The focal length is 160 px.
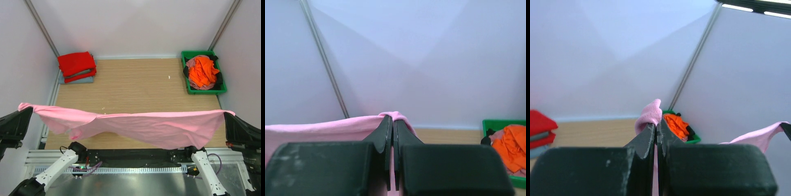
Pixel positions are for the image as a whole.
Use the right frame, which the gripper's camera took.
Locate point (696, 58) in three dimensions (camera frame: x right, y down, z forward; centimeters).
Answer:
(26.8, -30.5, 121.3)

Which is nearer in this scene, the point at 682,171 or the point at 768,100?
the point at 682,171

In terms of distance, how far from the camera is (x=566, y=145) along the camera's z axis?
76.2 centimetres

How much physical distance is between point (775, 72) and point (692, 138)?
2.208ft

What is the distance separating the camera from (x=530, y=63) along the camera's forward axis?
2.265ft

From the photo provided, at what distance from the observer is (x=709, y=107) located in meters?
1.121

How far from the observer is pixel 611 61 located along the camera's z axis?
890 millimetres

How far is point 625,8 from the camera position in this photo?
2.557 ft

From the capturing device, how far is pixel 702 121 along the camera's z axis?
1.162 m

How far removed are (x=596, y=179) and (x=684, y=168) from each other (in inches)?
0.67

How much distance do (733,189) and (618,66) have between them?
0.959 m

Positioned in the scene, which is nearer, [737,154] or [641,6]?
[737,154]

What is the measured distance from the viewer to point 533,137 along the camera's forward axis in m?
0.639

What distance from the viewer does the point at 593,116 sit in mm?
1013

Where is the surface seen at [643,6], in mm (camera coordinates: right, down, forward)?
(-90, -478, 822)

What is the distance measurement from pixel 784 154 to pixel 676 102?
79.6cm

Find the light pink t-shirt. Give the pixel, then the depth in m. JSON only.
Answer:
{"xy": [651, 112], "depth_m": 0.145}

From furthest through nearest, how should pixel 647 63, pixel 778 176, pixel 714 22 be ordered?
pixel 714 22 > pixel 647 63 > pixel 778 176
